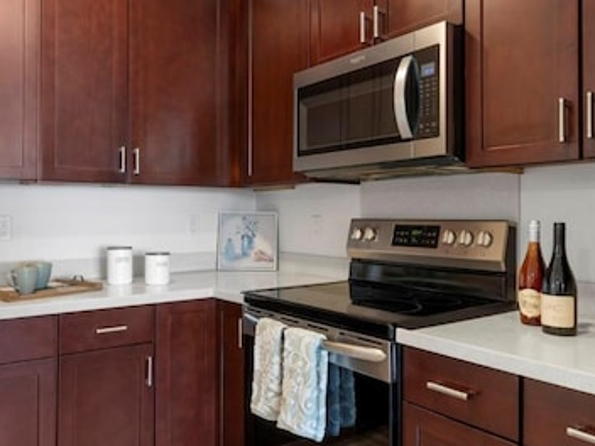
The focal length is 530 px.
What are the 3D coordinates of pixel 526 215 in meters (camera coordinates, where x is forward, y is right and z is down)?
(1.85, 0.78, -0.02)

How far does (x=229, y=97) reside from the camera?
8.83 ft

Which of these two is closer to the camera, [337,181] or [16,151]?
[16,151]

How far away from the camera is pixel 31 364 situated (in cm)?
186

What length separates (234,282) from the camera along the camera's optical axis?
2440 mm

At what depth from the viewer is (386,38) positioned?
195cm

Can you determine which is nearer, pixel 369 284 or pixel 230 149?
pixel 369 284

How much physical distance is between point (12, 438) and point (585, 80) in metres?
2.13

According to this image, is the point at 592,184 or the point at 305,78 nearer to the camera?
the point at 592,184

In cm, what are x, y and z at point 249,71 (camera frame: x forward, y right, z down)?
(261, -24, -74)

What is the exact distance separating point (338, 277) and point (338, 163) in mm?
730

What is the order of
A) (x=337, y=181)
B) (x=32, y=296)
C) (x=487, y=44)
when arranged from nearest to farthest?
1. (x=487, y=44)
2. (x=32, y=296)
3. (x=337, y=181)

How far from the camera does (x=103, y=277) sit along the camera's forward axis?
2577mm

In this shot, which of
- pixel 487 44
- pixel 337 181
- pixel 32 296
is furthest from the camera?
pixel 337 181

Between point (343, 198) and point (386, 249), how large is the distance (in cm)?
42

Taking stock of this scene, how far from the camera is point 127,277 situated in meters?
2.40

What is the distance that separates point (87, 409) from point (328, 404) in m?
0.97

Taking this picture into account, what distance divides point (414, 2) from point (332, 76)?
393 mm

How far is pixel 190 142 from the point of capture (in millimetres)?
2560

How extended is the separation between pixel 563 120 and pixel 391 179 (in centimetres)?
93

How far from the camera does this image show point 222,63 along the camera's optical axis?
266 cm

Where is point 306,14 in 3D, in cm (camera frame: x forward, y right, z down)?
(228, 4, -89)

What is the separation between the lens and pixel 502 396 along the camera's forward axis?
1.25 metres
